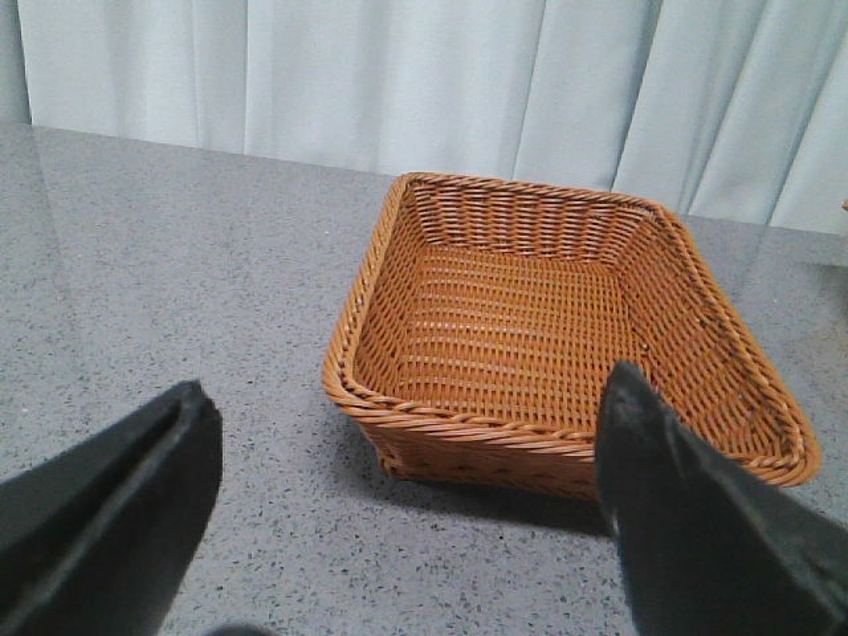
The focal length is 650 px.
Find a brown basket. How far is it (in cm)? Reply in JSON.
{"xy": [498, 298], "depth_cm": 51.9}
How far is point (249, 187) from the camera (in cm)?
69.4
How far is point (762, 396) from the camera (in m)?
0.351
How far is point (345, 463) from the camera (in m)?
0.358
